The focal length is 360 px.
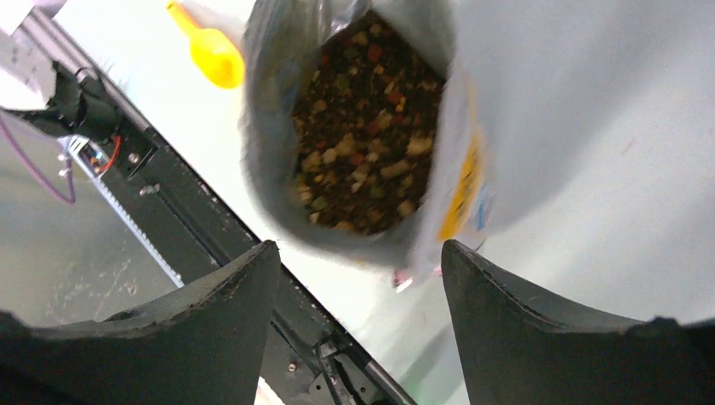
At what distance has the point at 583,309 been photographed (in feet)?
0.264

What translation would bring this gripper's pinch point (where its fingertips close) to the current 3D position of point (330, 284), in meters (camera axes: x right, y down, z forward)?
(-0.038, 0.089, 0.326)

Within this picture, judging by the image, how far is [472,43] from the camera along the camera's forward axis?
18.60 inches

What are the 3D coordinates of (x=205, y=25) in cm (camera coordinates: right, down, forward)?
(-24.8, -28.2, 57.4)

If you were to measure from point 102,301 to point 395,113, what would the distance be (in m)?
0.529

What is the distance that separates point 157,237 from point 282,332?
242mm

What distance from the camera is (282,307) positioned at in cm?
48.4

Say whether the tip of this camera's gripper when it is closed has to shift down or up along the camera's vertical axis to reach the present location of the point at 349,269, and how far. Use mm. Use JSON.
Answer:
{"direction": "down", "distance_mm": 68}

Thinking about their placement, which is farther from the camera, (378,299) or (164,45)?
(164,45)

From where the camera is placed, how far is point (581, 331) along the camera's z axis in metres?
0.056

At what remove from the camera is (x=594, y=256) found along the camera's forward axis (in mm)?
409

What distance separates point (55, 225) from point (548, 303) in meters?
0.747

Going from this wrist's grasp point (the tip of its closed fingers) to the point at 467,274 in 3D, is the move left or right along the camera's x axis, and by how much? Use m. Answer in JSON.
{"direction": "right", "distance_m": 0.033}

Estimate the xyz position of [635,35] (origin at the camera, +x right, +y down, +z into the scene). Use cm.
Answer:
(32.8, -20.1, 42.9)

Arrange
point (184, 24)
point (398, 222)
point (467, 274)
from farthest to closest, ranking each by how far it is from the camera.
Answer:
point (184, 24), point (398, 222), point (467, 274)

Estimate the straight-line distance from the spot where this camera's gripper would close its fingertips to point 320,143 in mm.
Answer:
235

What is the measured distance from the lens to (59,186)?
23.61 inches

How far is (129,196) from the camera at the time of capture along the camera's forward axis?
562mm

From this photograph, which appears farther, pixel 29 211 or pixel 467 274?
pixel 29 211

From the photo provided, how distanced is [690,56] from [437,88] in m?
0.322

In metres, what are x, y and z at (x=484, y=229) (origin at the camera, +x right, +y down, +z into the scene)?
(0.150, 0.032, 0.440)

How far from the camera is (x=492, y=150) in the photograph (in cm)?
44.9

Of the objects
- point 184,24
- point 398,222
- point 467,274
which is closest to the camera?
point 467,274

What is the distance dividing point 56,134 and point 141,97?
0.436 ft

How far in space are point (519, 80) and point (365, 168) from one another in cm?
24.8

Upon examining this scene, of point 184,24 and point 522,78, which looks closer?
point 522,78

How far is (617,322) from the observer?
0.219 feet
